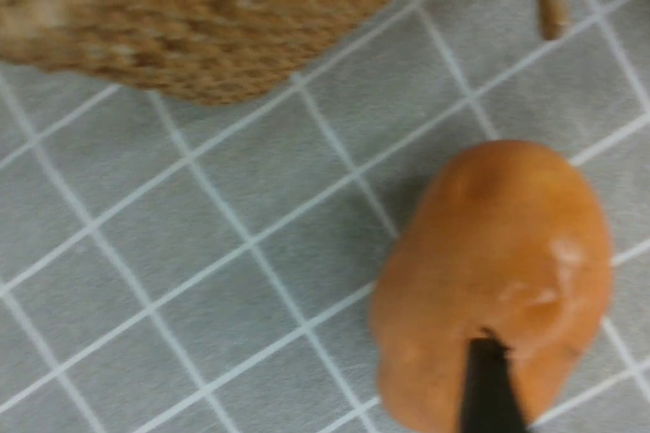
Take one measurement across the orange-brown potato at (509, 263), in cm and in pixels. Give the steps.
Physical size ≈ 9.0 cm
Opposite edges: (418, 431), (566, 162)
Size in pixels = √((566 − 418)² + (431 − 162)²) = 307 px
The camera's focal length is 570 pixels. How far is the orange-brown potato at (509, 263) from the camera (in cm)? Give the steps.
Depth = focal length × physical size / size in pixels = 570 × 9.0 / 307 = 16.7 cm
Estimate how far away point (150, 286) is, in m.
0.224
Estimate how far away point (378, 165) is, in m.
0.208
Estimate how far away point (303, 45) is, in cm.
17.9
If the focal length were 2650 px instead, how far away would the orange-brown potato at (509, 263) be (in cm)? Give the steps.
Depth = focal length × physical size / size in pixels = 2650 × 9.0 / 307 = 77.7 cm
